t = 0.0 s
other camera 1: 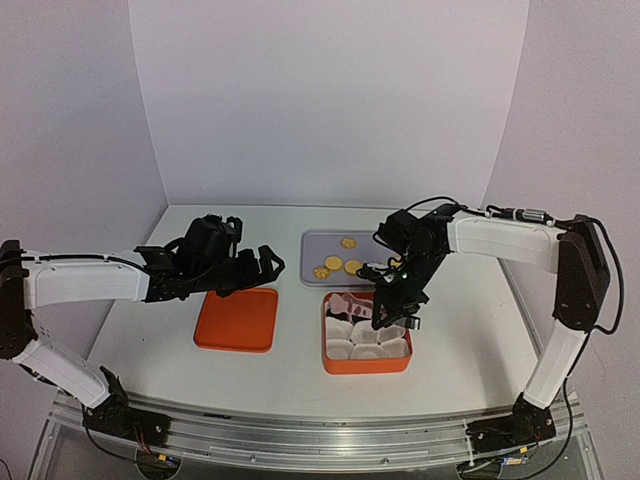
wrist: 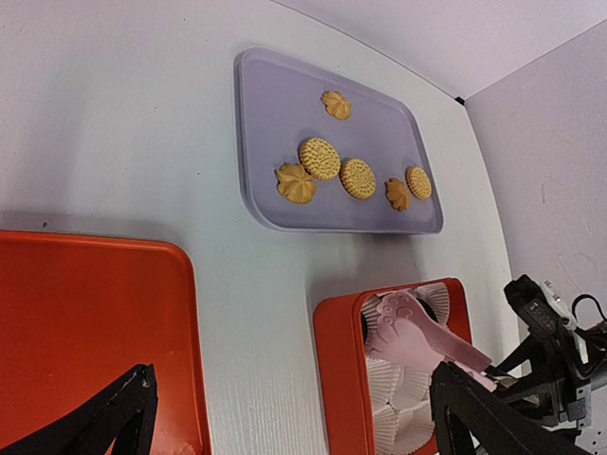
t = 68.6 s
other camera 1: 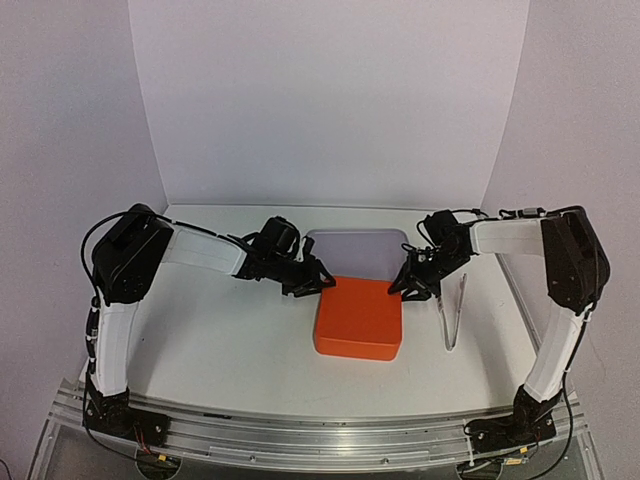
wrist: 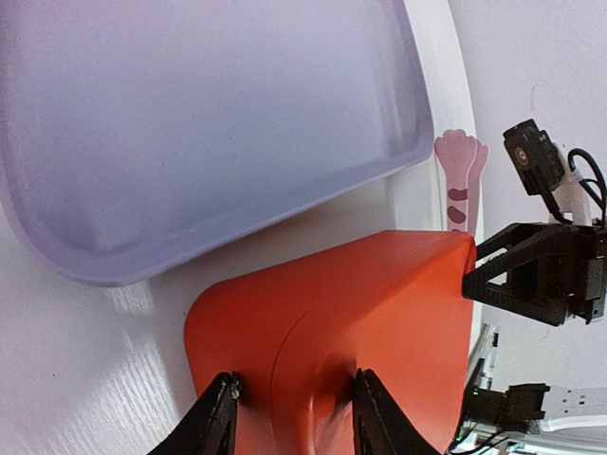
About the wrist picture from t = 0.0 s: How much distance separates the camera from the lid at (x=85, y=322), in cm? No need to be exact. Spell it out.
eighteen centimetres

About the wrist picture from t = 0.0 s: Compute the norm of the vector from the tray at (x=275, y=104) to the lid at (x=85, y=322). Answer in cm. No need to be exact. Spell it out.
twenty-eight centimetres

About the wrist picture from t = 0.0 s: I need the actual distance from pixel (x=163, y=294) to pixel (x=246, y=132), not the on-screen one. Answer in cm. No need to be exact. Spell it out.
seventeen centimetres

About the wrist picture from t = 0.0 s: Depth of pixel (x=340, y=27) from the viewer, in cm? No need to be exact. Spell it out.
fifty centimetres

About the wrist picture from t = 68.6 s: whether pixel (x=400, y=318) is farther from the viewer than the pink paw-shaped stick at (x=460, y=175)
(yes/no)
no

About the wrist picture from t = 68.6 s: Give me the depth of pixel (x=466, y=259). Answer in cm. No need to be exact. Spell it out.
eighteen centimetres

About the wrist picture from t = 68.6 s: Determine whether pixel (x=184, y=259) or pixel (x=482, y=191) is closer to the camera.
pixel (x=184, y=259)

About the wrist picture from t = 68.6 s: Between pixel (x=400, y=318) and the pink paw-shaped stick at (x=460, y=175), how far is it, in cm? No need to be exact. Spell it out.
twenty-five centimetres

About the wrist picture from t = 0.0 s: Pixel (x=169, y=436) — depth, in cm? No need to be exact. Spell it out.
nineteen centimetres

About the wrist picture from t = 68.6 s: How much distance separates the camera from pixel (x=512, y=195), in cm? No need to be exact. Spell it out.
forty-nine centimetres

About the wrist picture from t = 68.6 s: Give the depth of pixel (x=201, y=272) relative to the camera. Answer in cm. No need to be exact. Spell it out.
twelve centimetres

